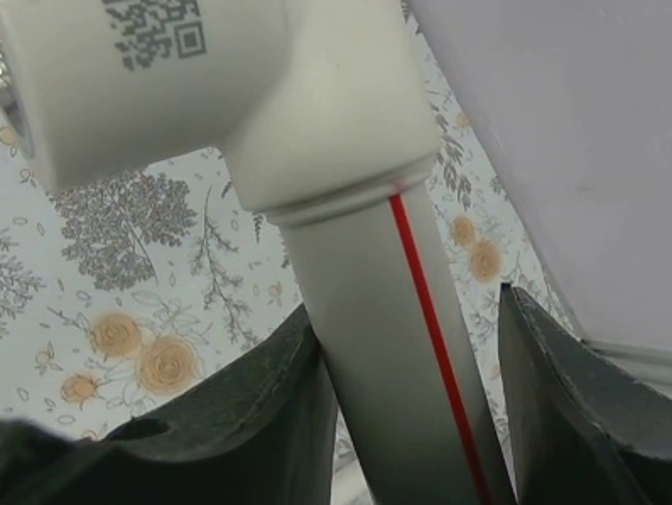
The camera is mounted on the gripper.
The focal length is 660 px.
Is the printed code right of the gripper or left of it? left
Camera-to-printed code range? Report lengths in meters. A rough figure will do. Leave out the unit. 0.08
